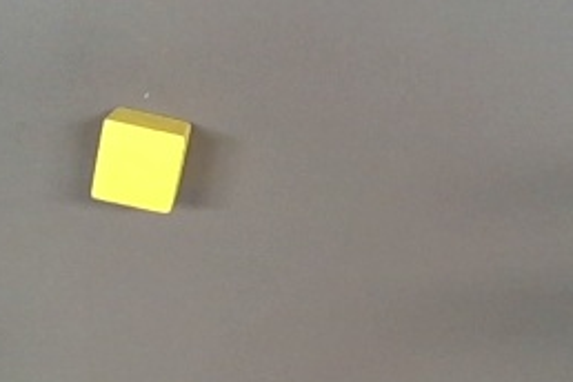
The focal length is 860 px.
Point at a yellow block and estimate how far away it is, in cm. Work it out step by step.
Position in the image: (143, 149)
Edge pixels: (129, 204), (150, 113)
Size in pixels = √((150 - 129)² + (204 - 113)²) = 93 px
Actual size ≈ 5.7 cm
Depth = focal length · actual size / size in pixels = 860 · 5.7 / 93 = 52.7 cm
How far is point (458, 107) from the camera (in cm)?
55.1
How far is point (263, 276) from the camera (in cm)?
58.0
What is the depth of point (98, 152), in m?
0.507
